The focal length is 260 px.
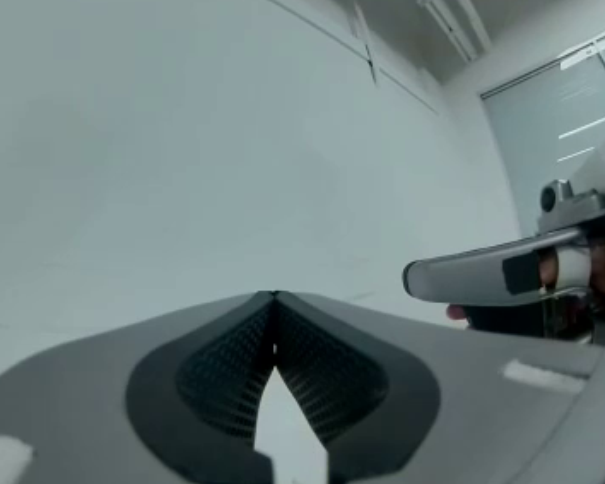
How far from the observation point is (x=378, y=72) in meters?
1.126

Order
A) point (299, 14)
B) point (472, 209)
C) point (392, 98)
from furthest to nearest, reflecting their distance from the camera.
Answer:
point (472, 209) > point (392, 98) > point (299, 14)

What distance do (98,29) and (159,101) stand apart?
0.243 m

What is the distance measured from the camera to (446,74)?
1.873m

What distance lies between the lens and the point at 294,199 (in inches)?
26.91

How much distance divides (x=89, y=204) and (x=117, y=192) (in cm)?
5.5

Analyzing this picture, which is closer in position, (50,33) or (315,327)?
(315,327)

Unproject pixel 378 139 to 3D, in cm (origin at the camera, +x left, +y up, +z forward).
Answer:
(-33.1, 41.6, 101.3)

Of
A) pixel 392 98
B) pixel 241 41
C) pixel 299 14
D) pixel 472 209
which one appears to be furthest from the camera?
pixel 472 209

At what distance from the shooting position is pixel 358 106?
0.950 meters

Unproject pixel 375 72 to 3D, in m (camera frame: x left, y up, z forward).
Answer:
(-0.395, 0.826, 1.098)

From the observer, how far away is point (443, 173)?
1.447 m

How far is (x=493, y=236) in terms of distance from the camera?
1821 mm

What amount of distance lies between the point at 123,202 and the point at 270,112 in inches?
18.05

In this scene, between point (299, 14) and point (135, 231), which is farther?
point (299, 14)

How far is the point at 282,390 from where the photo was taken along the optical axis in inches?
23.53

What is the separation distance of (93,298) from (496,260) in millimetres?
528

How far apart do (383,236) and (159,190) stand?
0.752 m

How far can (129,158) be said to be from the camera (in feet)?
1.364

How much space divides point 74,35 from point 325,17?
1.074m

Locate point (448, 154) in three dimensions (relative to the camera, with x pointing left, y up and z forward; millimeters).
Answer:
(-1012, 538, 1591)

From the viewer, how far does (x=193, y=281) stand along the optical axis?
1.639 ft

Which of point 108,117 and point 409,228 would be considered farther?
point 409,228
